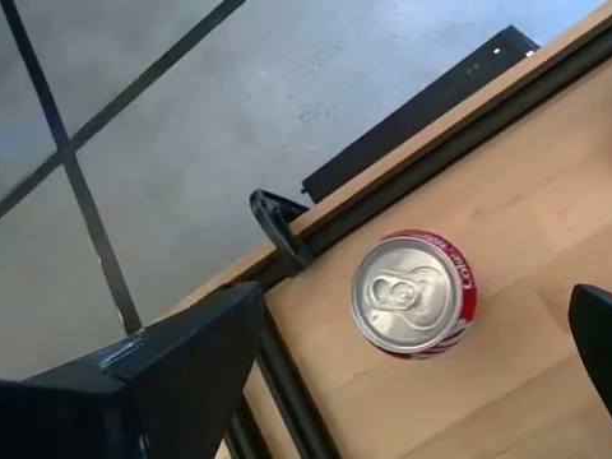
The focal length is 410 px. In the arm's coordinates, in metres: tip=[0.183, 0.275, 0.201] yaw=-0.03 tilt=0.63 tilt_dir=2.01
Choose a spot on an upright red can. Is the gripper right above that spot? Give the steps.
Upright red can: at (413, 293)
Where the gripper would land: (449, 310)
Gap right in the image ≈ -0.016 m
Gap up in the image ≈ 0.009 m
Image right, in the arm's axes = (cos(yaw), sin(yaw)) = (cos(-0.03), sin(-0.03)) = (1.000, -0.030)
Image up, in the arm's axes = (-sin(yaw), cos(yaw)) = (0.030, 1.000)
Move = gap right · image right + gap up · image up = -0.016 · (1.000, -0.030) + 0.009 · (0.030, 1.000) = (-0.016, 0.009) m
Goal = tip + move = (0.183, 0.275) + (-0.016, 0.009) = (0.167, 0.284) m
Length of the move = √((-0.016)² + 0.009²) = 0.018 m
Lined up (within 0.02 m)? 0.018 < 0.02, so yes
